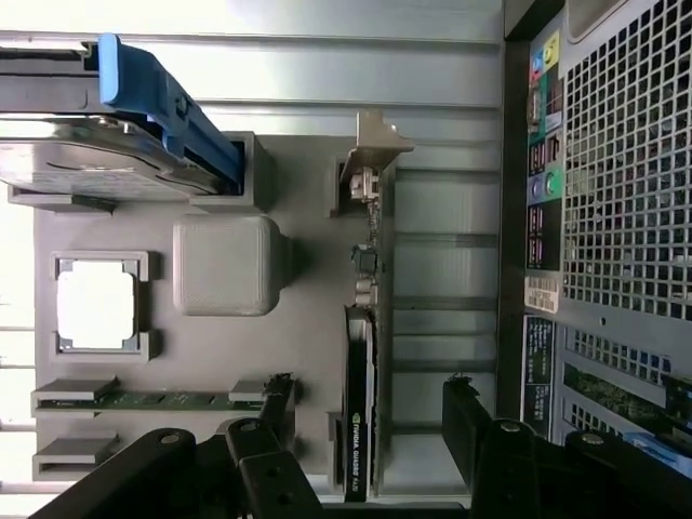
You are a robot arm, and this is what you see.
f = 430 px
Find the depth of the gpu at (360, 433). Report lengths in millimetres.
187 mm
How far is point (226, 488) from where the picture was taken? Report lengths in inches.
3.7 in
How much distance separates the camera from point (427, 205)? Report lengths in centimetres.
26.4 cm
